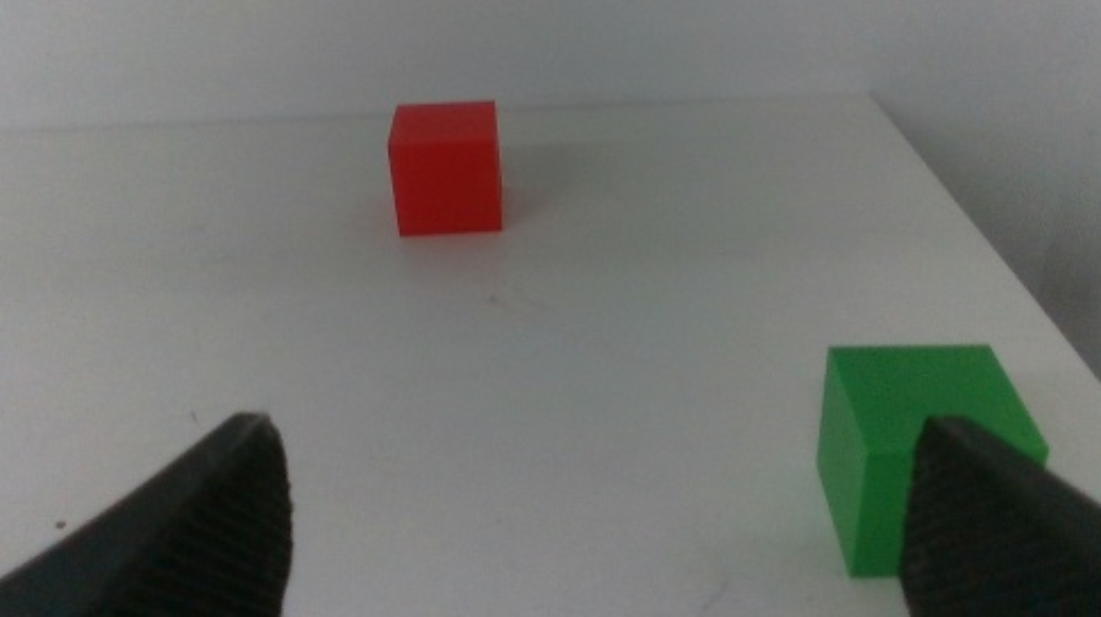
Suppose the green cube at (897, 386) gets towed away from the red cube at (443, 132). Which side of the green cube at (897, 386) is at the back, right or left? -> left
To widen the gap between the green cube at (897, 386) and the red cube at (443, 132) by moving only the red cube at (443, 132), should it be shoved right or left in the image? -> left
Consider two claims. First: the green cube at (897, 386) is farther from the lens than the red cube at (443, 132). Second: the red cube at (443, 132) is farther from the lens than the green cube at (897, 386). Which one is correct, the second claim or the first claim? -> the second claim
